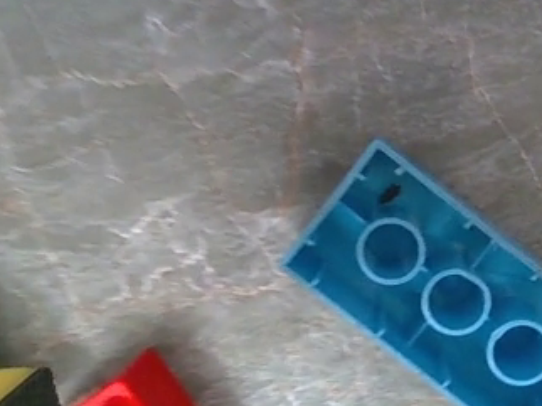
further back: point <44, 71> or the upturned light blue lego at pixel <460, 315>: point <44, 71>
